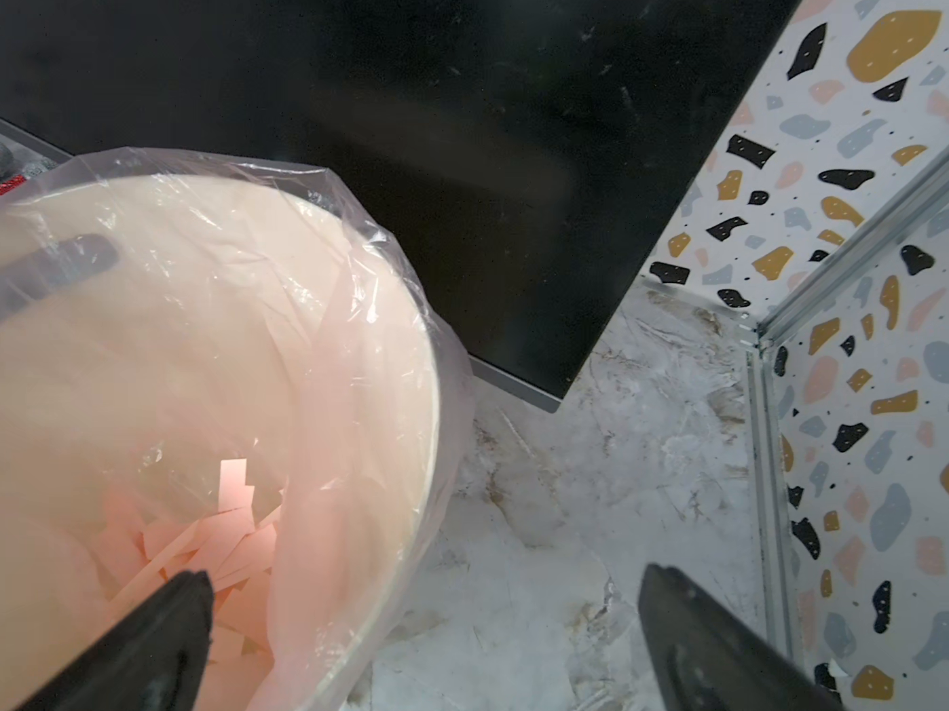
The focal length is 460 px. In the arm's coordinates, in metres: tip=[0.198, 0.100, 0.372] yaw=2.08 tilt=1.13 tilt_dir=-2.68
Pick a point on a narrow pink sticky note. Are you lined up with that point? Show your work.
Narrow pink sticky note: pixel (243, 612)
Where the gripper would land if it went straight down: (385, 683)
Offset right in the picture ~ -0.106 m
Offset up in the picture ~ 0.033 m
Picture right, in the arm's axes = (cos(yaw), sin(yaw)) = (cos(2.08), sin(2.08)) = (-0.487, 0.873)
Picture up, in the arm's axes = (-sin(yaw), cos(yaw)) = (-0.873, -0.487)
Move = offset right * picture right + offset up * picture up = -0.106 * (-0.487, 0.873) + 0.033 * (-0.873, -0.487) = (0.023, -0.109) m
New position = tip + move = (0.198, 0.100) + (0.023, -0.109) = (0.221, -0.009) m
Length of the move = sqrt(0.023**2 + (-0.109)**2) = 0.111 m
Lined up (within 0.02 m)? 0.111 >= 0.02, so no
